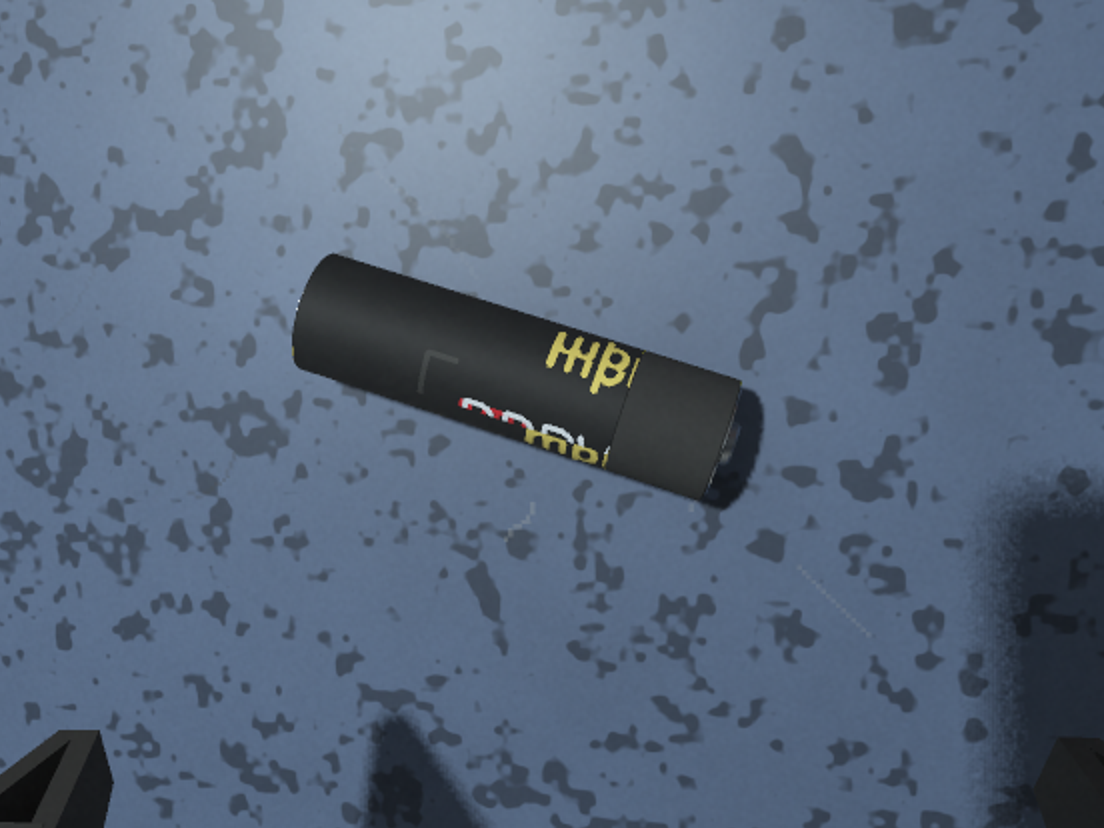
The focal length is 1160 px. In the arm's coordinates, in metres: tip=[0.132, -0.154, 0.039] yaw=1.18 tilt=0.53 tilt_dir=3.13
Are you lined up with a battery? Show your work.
Battery: at (517, 375)
Spot straight below the gripper: (617, 621)
Gap right in the image ≈ -0.011 m
Gap up in the image ≈ 0.031 m
Image right, in the arm's axes = (cos(yaw), sin(yaw)) = (cos(1.18), sin(1.18)) = (0.381, 0.925)
Image up, in the arm's axes = (-sin(yaw), cos(yaw)) = (-0.925, 0.381)
Move = gap right · image right + gap up · image up = -0.011 · (0.381, 0.925) + 0.031 · (-0.925, 0.381) = (-0.033, 0.002) m
Target = tip + move = (0.132, -0.154) + (-0.033, 0.002) = (0.099, -0.152) m
Length of the move = √((-0.033)² + 0.002²) = 0.033 m
Lined up (within 0.02 m)? 0.033 ≥ 0.02, so no
